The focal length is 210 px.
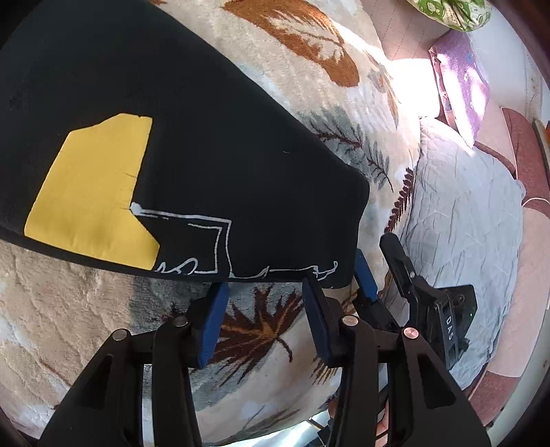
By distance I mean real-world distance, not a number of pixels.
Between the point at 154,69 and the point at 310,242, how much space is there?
130mm

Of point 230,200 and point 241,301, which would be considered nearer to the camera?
point 230,200

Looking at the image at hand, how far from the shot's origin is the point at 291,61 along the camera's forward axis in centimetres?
12.1

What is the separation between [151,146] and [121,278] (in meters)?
0.061

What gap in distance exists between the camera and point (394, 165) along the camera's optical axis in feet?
0.858

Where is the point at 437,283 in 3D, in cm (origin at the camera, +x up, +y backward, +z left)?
(-9.6, -25.4, -28.7)

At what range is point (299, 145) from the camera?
0.116 metres

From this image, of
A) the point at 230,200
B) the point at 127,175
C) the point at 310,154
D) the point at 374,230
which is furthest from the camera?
the point at 374,230

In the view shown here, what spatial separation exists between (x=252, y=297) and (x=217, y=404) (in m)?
0.097

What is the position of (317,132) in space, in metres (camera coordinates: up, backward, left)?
(0.072, -0.149, -0.041)

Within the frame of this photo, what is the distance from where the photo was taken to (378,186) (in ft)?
0.747

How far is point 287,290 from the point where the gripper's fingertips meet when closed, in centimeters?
3.0

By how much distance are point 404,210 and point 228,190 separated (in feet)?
1.142

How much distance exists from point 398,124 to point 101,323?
0.427m

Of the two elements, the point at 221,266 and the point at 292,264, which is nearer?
the point at 221,266

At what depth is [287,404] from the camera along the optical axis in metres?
0.172

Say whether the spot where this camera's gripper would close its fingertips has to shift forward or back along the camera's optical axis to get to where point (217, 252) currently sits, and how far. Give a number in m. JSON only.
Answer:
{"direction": "back", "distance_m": 0.032}

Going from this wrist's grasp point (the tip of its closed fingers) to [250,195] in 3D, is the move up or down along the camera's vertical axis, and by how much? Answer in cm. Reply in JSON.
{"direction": "up", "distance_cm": 5.0}

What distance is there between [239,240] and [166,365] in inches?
2.65

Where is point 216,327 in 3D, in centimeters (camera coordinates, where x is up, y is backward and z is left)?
(-4.6, -8.6, 2.2)

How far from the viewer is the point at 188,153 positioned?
0.273ft

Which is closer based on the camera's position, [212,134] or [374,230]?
[212,134]

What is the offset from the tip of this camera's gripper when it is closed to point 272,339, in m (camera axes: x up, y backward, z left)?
(-0.054, -0.017, -0.007)

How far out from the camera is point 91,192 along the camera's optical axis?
6.1 centimetres

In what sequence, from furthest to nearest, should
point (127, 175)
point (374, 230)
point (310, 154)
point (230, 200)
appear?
point (374, 230), point (310, 154), point (230, 200), point (127, 175)

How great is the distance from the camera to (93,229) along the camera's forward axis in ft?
0.204

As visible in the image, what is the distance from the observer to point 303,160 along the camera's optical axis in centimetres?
11.9
